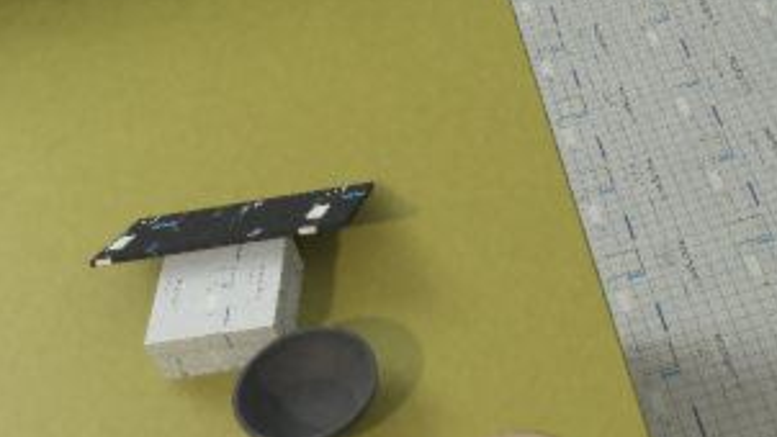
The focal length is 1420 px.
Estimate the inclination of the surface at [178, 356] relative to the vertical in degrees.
0
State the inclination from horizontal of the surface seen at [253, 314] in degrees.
1
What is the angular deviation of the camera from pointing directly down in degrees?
49
